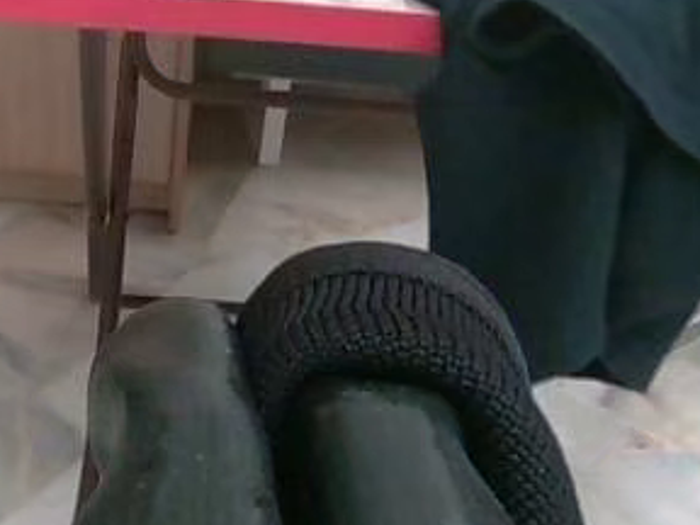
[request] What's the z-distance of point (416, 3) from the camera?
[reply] roughly 446 mm
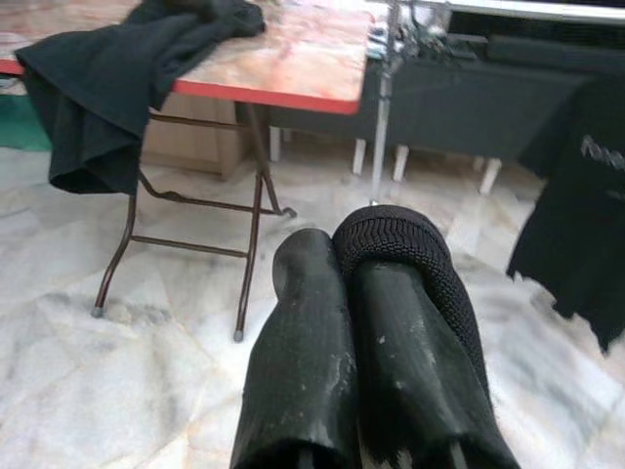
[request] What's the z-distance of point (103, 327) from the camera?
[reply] roughly 1035 mm
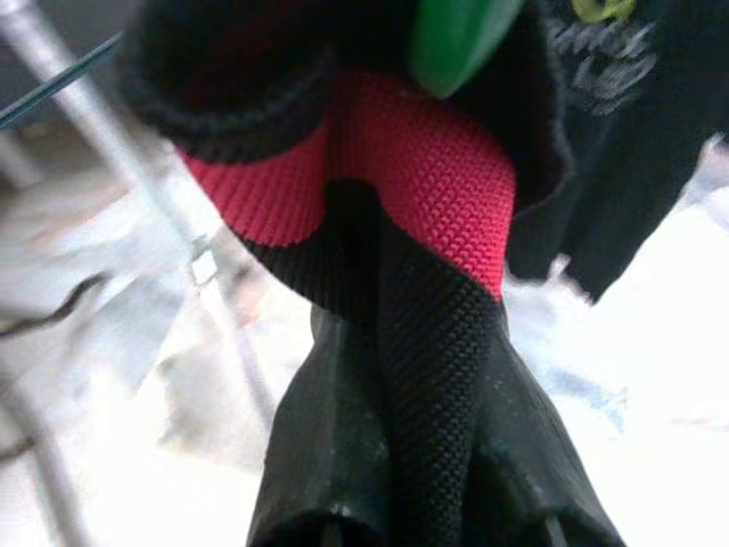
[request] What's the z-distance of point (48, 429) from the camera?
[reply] roughly 804 mm
